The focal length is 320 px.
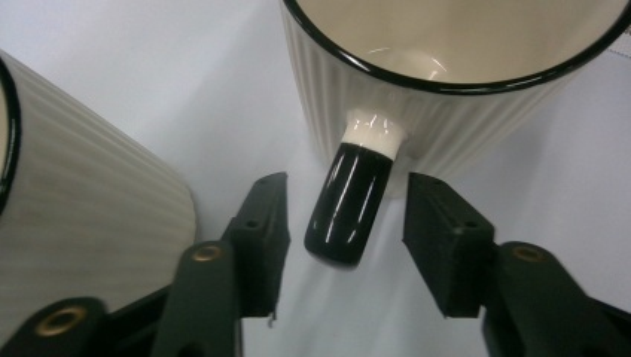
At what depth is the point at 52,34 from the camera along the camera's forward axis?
0.659 feet

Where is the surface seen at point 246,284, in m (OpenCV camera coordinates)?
(-0.016, 0.024, 0.073)

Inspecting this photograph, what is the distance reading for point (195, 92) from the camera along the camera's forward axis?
7.17 inches

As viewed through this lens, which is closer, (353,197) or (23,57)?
(353,197)

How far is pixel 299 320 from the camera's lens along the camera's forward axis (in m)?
0.144

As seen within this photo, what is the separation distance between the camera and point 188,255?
66 mm

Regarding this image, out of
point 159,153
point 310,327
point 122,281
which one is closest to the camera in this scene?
point 122,281

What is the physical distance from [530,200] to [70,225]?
0.179m

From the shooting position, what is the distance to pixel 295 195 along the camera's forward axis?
161 mm

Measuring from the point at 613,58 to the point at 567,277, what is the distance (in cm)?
18.0

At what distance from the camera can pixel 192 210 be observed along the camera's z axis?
0.154 m

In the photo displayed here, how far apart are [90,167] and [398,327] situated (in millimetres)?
130

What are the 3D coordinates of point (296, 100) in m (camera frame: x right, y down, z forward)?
(-0.010, -0.043, 0.177)

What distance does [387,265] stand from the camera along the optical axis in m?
0.149

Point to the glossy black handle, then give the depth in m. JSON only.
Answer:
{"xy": [347, 204], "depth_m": 0.076}

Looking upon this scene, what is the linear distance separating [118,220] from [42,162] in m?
0.029

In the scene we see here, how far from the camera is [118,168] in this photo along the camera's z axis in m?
0.098

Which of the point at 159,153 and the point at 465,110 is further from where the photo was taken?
the point at 159,153
